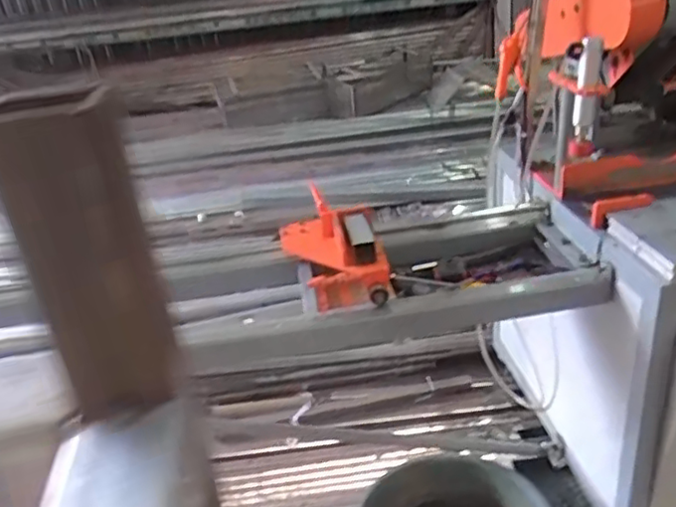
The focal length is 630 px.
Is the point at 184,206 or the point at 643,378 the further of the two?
the point at 184,206

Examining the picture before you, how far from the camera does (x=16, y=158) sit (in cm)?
18.6

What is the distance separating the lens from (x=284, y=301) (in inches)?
87.09

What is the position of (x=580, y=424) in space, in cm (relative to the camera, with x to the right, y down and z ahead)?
(56.1, 39.8, 146.8)

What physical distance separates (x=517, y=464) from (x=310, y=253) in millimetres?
806

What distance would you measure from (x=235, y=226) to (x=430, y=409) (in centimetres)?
130.2

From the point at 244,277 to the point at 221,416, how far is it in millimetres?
636

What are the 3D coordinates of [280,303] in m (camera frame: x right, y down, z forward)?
(-0.199, 0.175, 2.203)

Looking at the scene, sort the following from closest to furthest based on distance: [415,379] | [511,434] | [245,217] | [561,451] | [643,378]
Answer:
[643,378] < [561,451] < [511,434] < [415,379] < [245,217]

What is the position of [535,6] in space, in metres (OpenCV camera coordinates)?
(0.424, -0.530, 1.359)

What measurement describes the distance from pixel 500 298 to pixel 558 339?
14.63 inches

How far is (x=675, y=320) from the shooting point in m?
1.048

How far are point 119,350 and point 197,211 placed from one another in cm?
270.4

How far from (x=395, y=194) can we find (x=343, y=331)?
6.061 ft

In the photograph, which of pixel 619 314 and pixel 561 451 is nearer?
pixel 619 314

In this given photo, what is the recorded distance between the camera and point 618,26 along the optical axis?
4.020ft

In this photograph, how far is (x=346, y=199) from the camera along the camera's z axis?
276.3 cm

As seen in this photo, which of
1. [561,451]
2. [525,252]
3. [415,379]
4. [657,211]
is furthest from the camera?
[415,379]

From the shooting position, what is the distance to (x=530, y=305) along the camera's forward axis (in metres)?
1.169

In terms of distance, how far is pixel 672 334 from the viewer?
1.038 m

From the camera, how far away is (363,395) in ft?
6.191

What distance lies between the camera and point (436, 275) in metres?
1.276
